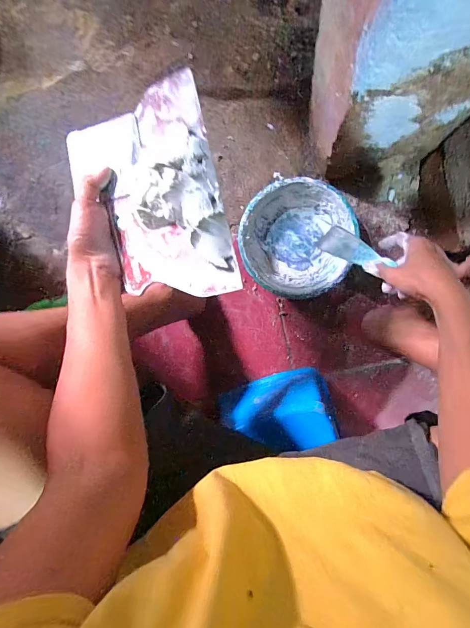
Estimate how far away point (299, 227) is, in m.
0.604
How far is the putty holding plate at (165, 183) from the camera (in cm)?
37.7
